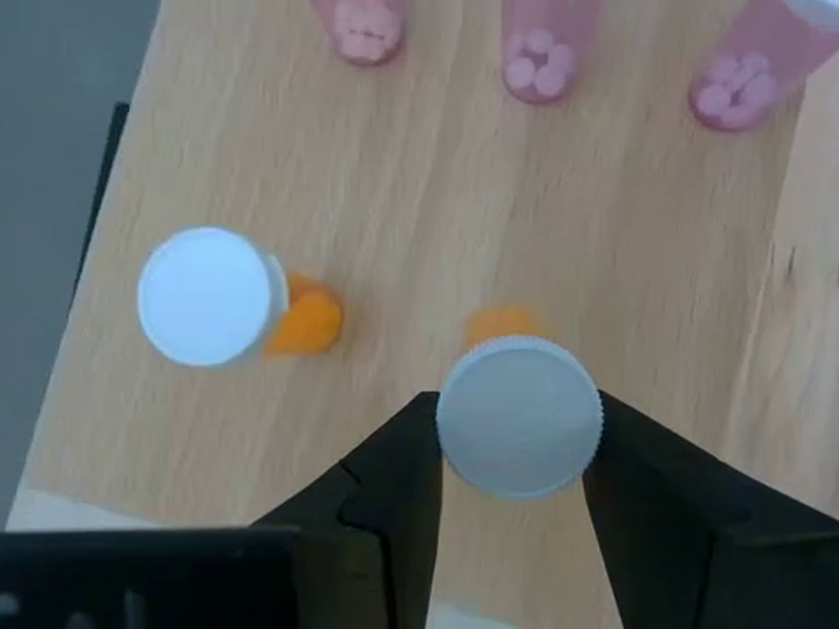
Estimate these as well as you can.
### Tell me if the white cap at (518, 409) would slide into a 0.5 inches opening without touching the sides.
no

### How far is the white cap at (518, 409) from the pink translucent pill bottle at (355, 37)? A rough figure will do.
The distance is about 13 centimetres.

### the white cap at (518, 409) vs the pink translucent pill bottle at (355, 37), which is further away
The pink translucent pill bottle is deeper.

